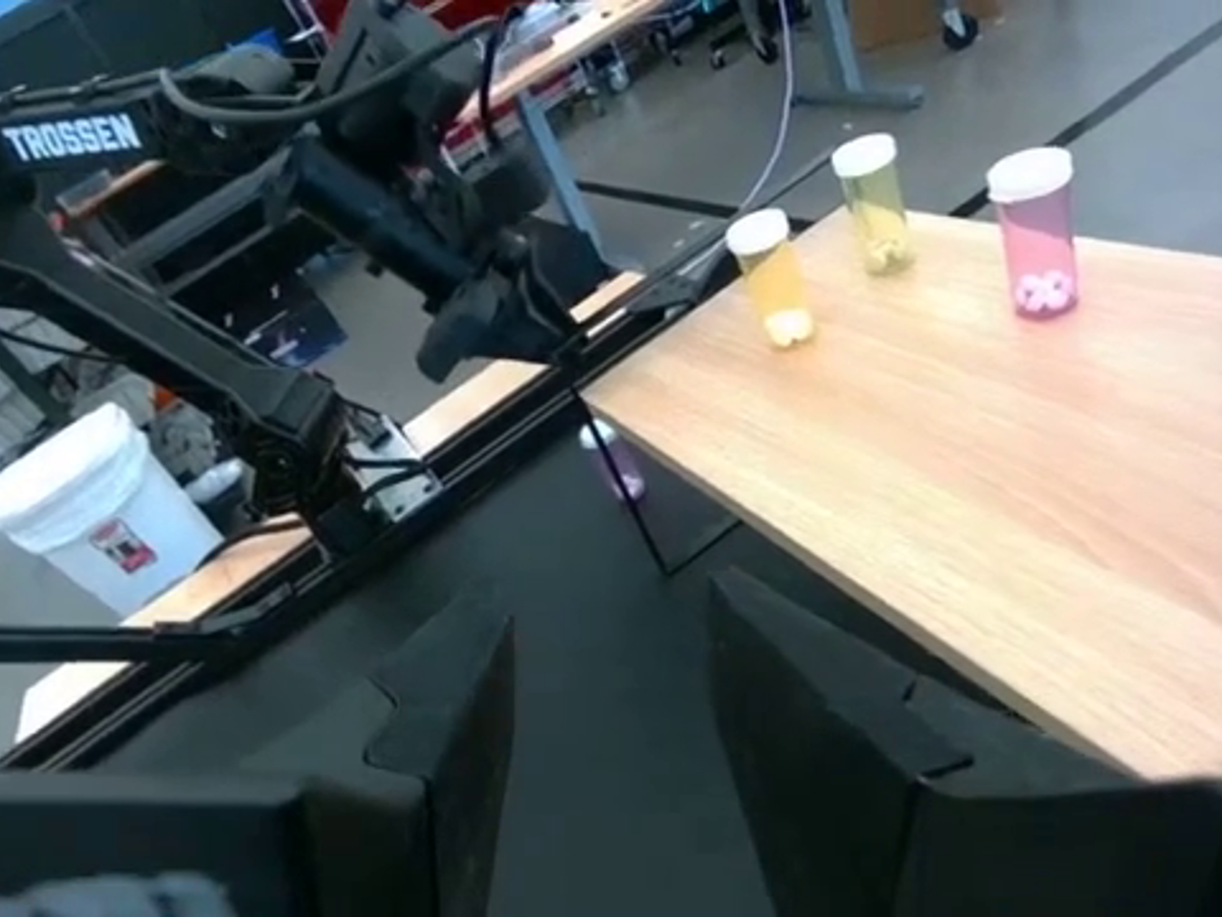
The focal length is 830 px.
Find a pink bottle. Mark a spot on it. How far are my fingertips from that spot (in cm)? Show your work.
Where the fingertips would meet: at (607, 603), depth ~ 10.9 cm
Pink bottle: at (1029, 177), depth ~ 29.6 cm
Ahead = object depth - fingertip depth = 29.6 - 10.9 = 18.7 cm
Right of the fingertips ~ 17.2 cm
Down from the fingertips ~ -12.2 cm
Straight-line distance = sqrt(ahead**2 + right**2 + down**2) = sqrt(18.7**2 + 17.2**2 + (-12.2)**2) = 28.2 cm
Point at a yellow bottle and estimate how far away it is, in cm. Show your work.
Pixel: (759, 233)
Edge pixels: (753, 215), (784, 344)
Apparent size = sqrt((784 - 753)**2 + (344 - 215)**2) = 133 px
True size ~ 6.1 cm
Distance from the camera = focal length * true size / apparent size = 830 * 6.1 / 133 = 38.1 cm
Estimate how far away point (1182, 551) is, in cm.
22.9
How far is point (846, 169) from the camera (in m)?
0.378
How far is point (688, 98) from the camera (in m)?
3.985
